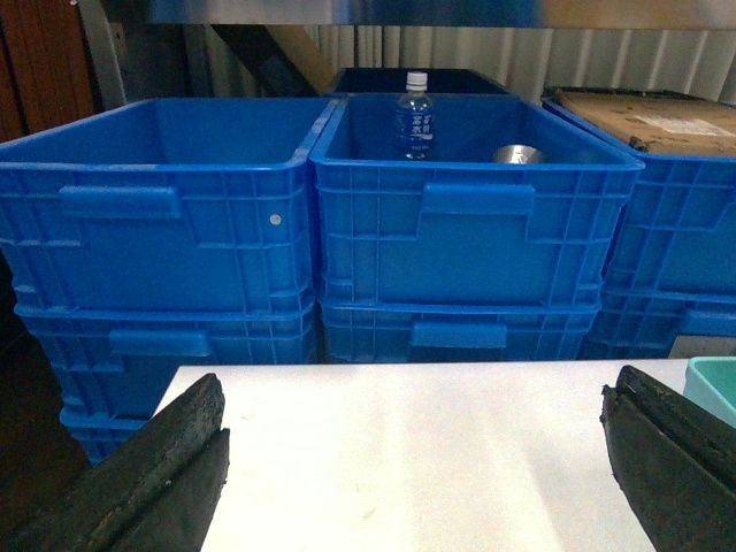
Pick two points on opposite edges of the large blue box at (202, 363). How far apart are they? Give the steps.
Real span ≈ 28.8 cm
Opposite edges: (51, 363), (299, 363)
Span in the image = 299 - 51 = 248 px
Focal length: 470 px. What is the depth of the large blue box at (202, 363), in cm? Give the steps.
Depth = focal length * real span / span in the image = 470 * 28.8 / 248 = 54.6 cm
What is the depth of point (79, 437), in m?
0.58
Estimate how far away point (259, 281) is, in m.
0.46
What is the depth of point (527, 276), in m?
0.49
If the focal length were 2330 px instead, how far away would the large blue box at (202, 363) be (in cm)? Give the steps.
Depth = focal length * real span / span in the image = 2330 * 28.8 / 248 = 270.6 cm
